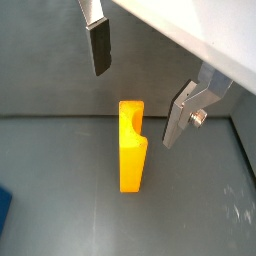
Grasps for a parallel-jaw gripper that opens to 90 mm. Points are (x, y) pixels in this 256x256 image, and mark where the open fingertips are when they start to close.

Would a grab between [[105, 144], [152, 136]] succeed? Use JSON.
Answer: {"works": true}

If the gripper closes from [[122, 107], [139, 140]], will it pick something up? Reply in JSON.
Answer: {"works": false, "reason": "slips"}

